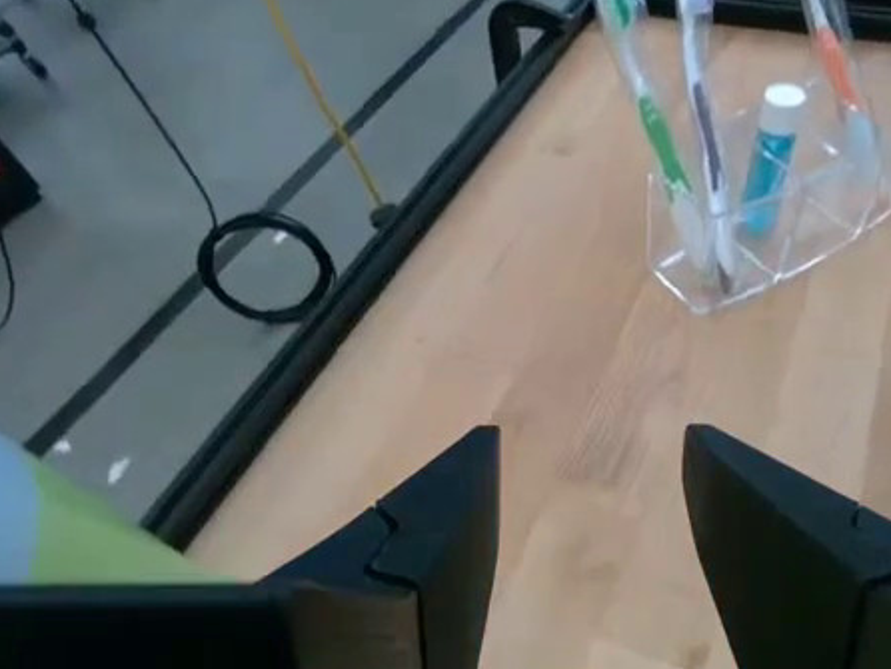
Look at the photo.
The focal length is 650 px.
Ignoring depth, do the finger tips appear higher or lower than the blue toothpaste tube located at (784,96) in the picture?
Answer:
Lower.
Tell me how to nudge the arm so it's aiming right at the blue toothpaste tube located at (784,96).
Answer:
5.1 in right, then 2.3 in up.
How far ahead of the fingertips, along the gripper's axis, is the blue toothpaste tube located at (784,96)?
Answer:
11.0 in.
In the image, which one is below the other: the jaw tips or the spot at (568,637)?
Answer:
The spot at (568,637).
